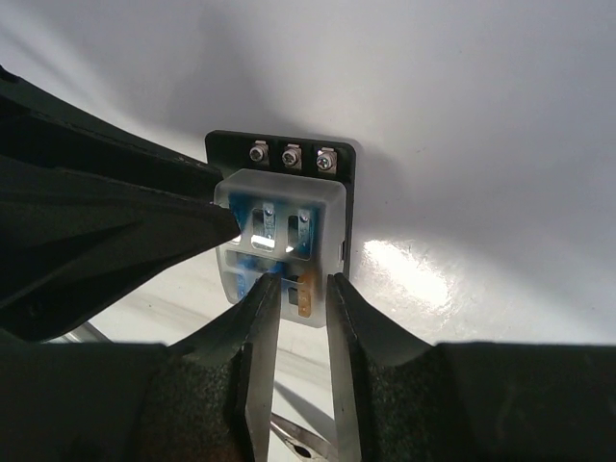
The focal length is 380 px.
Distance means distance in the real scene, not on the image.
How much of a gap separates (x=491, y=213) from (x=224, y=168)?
0.110 meters

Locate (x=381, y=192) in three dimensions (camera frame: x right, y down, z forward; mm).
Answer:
(28, -16, 148)

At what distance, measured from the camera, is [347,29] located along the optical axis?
126 millimetres

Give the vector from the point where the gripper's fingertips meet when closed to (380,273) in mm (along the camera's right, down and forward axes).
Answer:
(36, 0, 16)

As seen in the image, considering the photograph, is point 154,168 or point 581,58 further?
point 154,168

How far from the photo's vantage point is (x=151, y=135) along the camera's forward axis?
0.181 metres

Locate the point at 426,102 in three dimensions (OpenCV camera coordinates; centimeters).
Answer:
(3.9, -4.4, 12.7)

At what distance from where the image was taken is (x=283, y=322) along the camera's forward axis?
208 mm

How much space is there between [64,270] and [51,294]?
1.6cm

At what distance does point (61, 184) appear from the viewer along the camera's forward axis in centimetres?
10.4

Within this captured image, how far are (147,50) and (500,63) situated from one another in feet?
0.454

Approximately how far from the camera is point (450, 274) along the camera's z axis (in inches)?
5.96

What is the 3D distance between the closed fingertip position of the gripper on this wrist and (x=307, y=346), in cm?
7.3

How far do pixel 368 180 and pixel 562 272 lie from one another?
77 mm

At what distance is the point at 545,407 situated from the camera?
0.031 m

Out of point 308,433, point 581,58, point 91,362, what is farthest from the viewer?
point 308,433

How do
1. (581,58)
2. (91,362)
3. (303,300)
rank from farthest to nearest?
(303,300) > (581,58) > (91,362)

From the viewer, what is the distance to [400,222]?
15.0cm

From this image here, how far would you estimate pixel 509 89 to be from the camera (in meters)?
0.115

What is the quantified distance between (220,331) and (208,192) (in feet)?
0.282

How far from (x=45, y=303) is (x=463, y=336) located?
162mm

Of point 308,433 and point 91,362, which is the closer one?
point 91,362

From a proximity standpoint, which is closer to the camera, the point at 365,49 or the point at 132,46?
the point at 365,49

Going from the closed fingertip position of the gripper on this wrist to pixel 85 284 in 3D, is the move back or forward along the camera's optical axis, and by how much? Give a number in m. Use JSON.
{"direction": "back", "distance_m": 0.018}

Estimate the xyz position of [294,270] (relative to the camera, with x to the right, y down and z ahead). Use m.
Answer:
(-0.007, 0.015, 0.151)

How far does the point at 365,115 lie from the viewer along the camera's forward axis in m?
0.137

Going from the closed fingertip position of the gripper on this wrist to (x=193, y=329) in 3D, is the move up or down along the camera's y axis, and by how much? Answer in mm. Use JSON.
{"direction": "down", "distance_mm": 44}
